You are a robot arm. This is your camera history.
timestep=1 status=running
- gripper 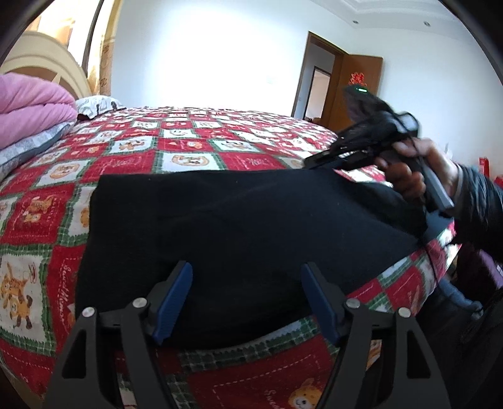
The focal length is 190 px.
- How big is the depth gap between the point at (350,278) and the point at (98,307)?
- Approximately 2.7 in.
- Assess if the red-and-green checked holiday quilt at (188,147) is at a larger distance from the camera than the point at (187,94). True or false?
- False
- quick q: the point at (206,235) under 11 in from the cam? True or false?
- True
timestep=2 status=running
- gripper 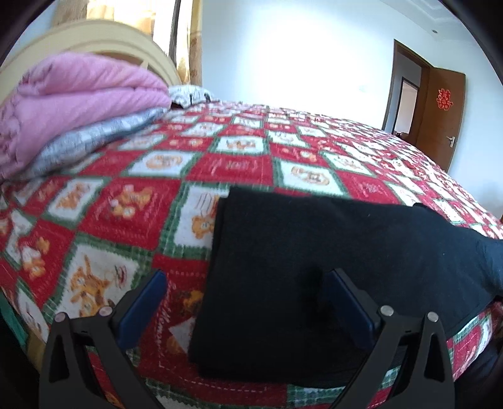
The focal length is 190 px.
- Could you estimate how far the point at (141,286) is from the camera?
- Maybe 3.1 in.
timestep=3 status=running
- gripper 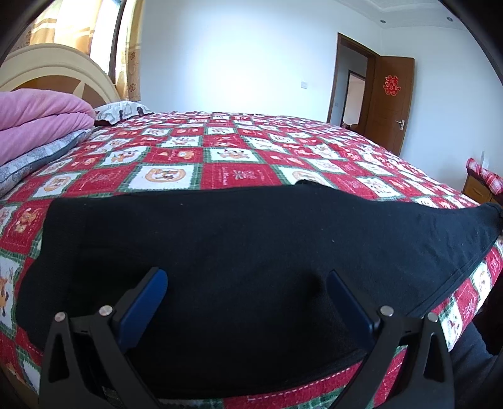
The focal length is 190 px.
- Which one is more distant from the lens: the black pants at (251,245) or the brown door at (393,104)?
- Probably the brown door.
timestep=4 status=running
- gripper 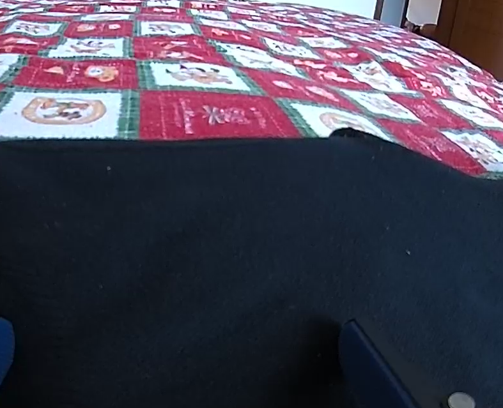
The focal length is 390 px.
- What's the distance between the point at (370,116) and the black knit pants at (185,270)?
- Looks like 10.4 in.
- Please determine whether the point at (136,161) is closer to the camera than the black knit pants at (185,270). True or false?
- False
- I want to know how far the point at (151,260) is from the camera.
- I'd estimate 4.6 in.
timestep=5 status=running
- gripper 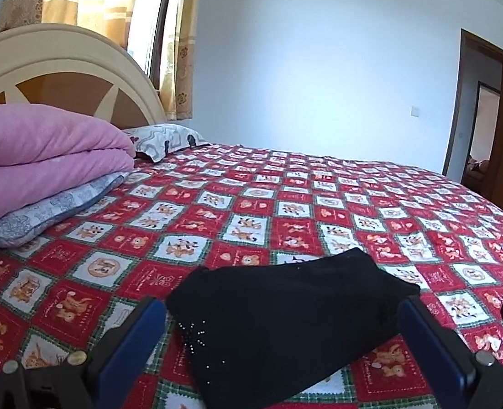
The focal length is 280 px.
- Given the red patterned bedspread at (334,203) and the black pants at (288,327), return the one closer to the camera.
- That's the black pants.
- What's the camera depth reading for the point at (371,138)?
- It's roughly 90.7 in from the lens.
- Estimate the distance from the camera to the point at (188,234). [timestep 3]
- It's roughly 4.9 in from the lens.
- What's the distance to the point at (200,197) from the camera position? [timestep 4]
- I'd say 5.5 in.
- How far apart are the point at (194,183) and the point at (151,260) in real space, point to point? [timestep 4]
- About 1.5 in, straight-line.
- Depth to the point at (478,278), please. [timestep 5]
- 15.6 in.
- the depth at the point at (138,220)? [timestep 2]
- Maybe 6.0 in.
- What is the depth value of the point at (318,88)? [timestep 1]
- I'd say 149.5 in.
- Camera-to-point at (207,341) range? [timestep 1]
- Maybe 3.6 in.
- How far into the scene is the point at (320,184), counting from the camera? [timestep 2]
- I'd say 8.7 in.
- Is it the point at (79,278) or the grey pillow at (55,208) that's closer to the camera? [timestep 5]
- That's the point at (79,278).
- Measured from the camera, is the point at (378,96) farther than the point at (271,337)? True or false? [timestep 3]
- True
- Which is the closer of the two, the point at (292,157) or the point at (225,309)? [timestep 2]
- The point at (225,309), I think.
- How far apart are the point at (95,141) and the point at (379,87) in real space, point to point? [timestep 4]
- I'd say 16.2 in.
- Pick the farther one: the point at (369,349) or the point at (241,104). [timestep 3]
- Probably the point at (241,104).
